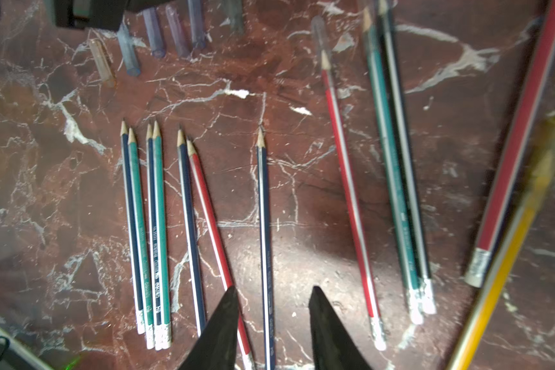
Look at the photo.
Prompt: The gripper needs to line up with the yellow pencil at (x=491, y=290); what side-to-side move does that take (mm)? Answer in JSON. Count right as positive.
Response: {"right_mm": 117}

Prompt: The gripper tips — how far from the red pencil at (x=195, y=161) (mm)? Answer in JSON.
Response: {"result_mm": 120}

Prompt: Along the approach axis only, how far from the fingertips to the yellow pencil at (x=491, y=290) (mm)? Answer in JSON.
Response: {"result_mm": 16}

